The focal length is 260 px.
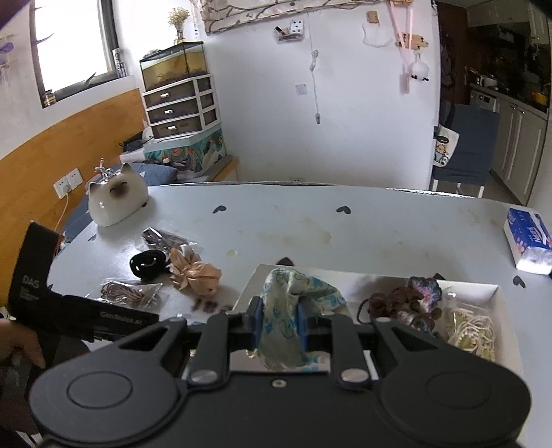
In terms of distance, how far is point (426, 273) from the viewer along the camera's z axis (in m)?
0.34

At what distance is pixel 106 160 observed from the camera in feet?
3.76

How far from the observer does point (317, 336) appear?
89 millimetres

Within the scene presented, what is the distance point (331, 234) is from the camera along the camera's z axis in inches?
17.04

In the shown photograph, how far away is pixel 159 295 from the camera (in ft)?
1.20

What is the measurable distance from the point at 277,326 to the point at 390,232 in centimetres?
35.4

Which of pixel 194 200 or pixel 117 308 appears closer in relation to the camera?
pixel 117 308

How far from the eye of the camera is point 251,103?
122.7 centimetres

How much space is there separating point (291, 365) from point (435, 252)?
1.149ft

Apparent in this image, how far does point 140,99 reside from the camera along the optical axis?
1.30 m

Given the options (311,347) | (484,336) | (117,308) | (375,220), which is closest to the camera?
(311,347)

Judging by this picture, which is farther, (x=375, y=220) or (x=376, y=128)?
(x=376, y=128)

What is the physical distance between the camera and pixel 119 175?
55.0cm

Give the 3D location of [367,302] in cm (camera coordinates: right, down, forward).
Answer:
(10.2, 7.5, 28.9)

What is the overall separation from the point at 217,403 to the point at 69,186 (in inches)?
55.64

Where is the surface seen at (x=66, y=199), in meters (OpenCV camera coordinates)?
(-1.074, -0.197, 0.929)

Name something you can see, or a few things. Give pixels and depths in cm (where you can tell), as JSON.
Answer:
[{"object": "white box", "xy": [497, 296], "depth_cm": 23.1}, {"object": "brown scrunchie", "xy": [397, 303], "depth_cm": 25.1}, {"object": "cat ornament", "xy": [116, 196], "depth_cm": 53.6}, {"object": "tissue pack", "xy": [528, 238]}]

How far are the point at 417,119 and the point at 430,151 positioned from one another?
0.19 metres
